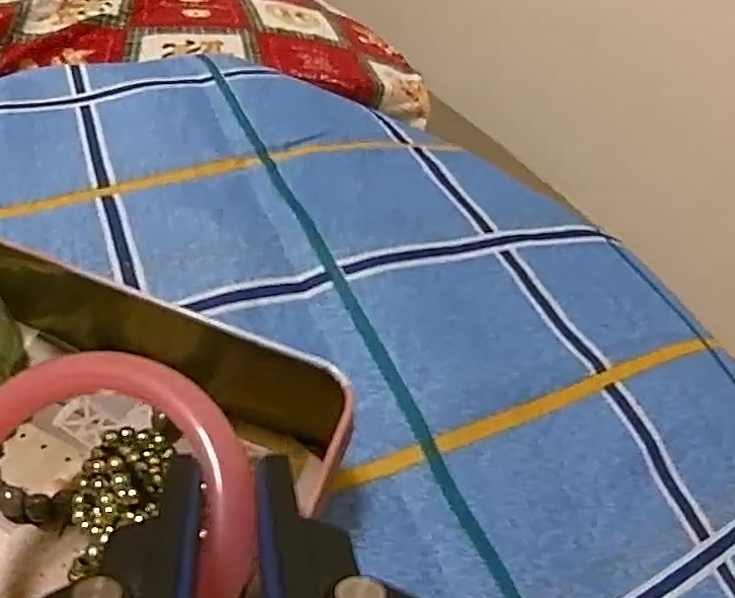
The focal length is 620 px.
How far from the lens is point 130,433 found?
15.5cm

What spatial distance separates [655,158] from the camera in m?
1.108

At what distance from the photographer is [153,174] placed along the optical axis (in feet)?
0.886

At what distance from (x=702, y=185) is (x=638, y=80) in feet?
0.756

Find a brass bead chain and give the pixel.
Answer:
[130,467]

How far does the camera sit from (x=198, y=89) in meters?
0.319

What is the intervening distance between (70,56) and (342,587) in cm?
41.0

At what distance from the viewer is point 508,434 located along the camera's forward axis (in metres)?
0.209

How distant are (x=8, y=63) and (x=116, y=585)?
391 mm

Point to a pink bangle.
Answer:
(79, 374)

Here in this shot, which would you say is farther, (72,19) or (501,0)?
(501,0)

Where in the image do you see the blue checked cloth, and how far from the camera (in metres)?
(545, 335), 0.242 metres

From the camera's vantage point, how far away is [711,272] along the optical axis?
3.533 ft

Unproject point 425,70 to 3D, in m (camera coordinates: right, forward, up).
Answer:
(0.172, 1.546, 0.589)

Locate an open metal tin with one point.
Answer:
(76,283)

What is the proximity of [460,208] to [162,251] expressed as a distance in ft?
0.452

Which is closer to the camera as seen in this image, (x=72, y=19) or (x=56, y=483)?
(x=56, y=483)

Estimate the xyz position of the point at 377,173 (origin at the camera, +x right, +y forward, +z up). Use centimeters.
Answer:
(0.6, 29.3, 5.9)

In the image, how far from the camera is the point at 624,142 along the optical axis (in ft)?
3.795

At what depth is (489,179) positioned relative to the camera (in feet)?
1.030

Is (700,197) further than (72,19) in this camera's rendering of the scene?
Yes
